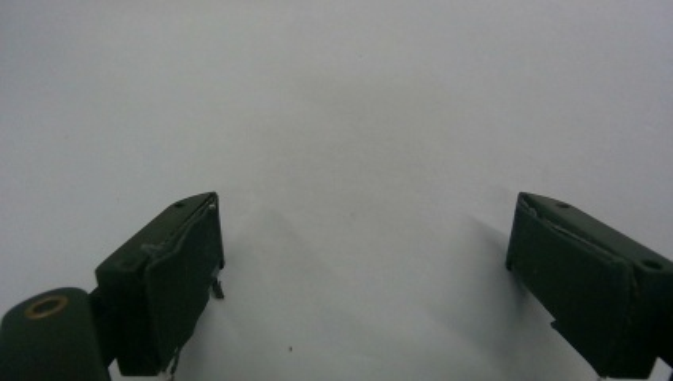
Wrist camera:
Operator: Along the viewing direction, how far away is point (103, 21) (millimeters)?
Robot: ~154 mm
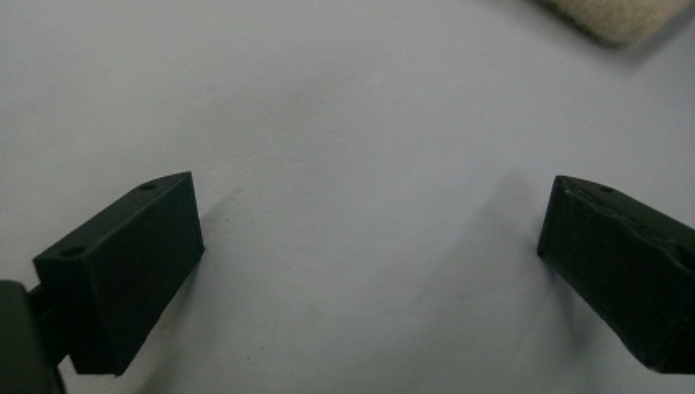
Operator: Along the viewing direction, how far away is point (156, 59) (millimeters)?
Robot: ~123 mm
